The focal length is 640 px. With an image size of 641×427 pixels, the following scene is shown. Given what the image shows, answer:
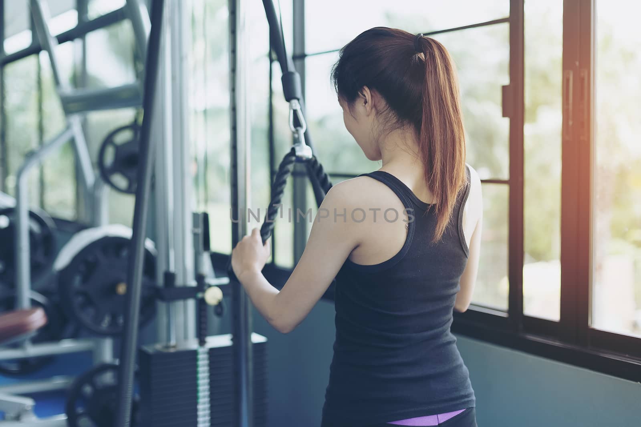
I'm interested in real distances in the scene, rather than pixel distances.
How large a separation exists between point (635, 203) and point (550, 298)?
0.37 meters

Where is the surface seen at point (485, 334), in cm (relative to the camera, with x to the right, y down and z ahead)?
(47, 34, 181)

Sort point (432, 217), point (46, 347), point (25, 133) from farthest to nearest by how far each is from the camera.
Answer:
1. point (25, 133)
2. point (46, 347)
3. point (432, 217)

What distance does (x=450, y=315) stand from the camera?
112 centimetres

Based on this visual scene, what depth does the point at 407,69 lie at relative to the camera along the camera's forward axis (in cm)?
102

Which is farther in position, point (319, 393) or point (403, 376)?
point (319, 393)

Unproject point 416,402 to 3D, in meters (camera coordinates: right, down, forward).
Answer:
(0.16, 0.31, 1.04)

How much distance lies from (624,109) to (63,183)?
4333 mm

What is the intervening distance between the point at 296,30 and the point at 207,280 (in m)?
1.20

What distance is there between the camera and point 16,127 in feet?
18.4

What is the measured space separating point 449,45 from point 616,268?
1.02 m

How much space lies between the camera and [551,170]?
2055 millimetres

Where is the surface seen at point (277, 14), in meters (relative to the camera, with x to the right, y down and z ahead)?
(-0.10, -0.46, 1.46)

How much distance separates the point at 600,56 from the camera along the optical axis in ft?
5.16

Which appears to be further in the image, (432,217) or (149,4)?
(149,4)

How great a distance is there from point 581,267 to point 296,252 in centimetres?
128

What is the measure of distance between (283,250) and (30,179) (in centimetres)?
350

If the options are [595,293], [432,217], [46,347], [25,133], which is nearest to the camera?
[432,217]

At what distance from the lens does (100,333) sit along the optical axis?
2.44 meters

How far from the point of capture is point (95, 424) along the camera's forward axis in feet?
8.25

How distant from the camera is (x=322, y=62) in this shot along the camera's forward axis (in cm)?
252

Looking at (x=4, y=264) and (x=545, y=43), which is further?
(x=4, y=264)

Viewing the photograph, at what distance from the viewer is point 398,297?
1024 mm
